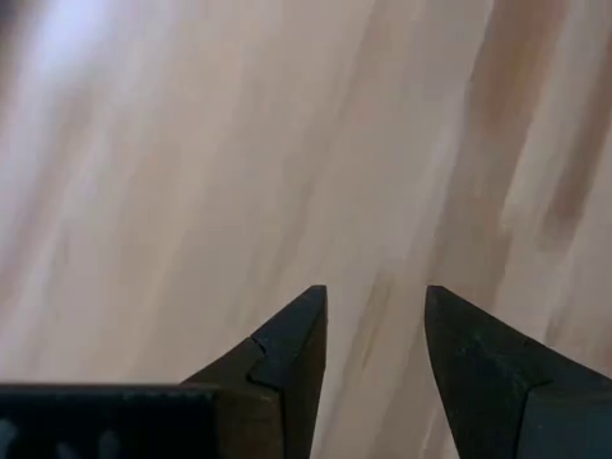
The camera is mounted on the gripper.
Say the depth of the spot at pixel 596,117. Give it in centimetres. 21.9 cm
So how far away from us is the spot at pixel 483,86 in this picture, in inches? 9.1 in
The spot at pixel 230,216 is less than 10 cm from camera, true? no
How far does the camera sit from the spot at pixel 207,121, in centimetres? 26.1 cm
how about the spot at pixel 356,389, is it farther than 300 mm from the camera no
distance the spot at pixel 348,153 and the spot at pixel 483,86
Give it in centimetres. 8.8 cm
